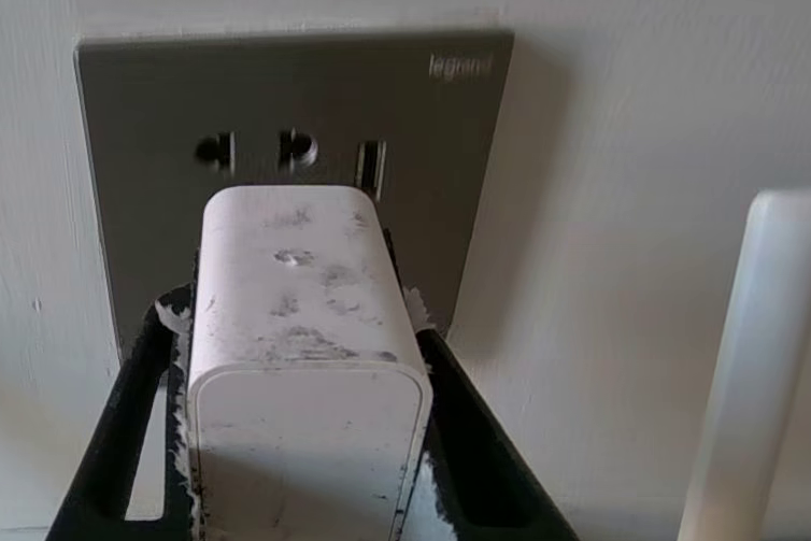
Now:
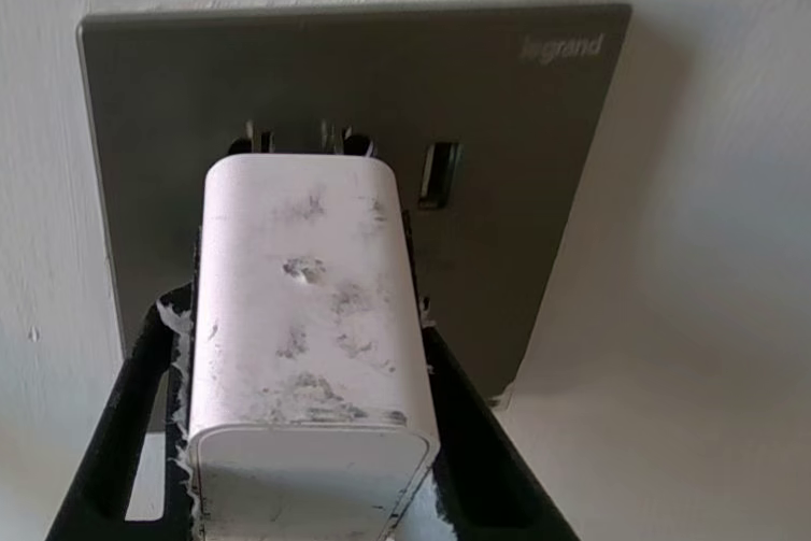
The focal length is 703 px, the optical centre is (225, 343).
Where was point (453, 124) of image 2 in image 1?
[380, 129]
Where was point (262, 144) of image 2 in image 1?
[225, 145]
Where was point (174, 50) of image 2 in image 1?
[152, 69]
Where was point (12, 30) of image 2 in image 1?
[22, 53]
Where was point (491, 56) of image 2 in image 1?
[404, 74]
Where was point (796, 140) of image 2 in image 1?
[664, 140]
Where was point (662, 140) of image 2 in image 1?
[554, 140]
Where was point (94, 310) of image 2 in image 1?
[88, 284]
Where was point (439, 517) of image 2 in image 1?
on the gripper
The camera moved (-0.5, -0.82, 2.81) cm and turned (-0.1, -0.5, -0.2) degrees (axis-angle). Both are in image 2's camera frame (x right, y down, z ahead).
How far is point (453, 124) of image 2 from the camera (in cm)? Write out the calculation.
Same point in image 1: (380, 129)
Lens distortion: small
Corrected for the turn = (380, 129) rotated by (0.1, 0.5, 0.2) degrees = (387, 128)
Disparity in x = 387 - 453 = -66 px
Pixels from centre = 387 - 225 = 162 px
Depth = (focal length · move right - pixels from centre · move ahead) / disparity = (703 · (-0.5) - 162 · 2.81) / (-66) = (-351.5 - 455.22) / (-66) = -806.72 / (-66) = 12.2 cm
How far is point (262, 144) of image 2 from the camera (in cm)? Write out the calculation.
Same point in image 1: (225, 145)
Lens distortion: small
Corrected for the turn = (225, 145) rotated by (0.1, 0.5, 0.2) degrees = (232, 144)
Disparity in x = 232 - 262 = -30 px
Pixels from centre = 232 - 225 = 7 px
Depth = (focal length · move right - pixels from centre · move ahead) / disparity = (703 · (-0.5) - 7 · 2.81) / (-30) = (-351.5 - 19.67) / (-30) = -371.17 / (-30) = 12.4 cm
